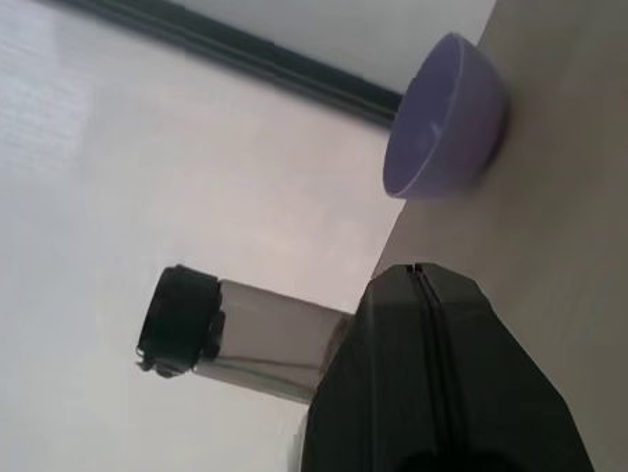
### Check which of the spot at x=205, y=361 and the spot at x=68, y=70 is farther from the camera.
It's the spot at x=68, y=70.

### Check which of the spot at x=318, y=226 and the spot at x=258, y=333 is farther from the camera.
It's the spot at x=318, y=226.

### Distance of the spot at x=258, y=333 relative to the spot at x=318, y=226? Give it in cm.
I'd say 45.7 cm.

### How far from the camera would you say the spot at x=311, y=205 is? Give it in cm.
Somewhere near 84.0 cm.

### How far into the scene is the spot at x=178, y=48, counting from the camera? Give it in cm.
It's roughly 76.6 cm from the lens.

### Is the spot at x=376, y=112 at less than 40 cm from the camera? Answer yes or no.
No

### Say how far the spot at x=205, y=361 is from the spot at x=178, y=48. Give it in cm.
Approximately 52.3 cm.

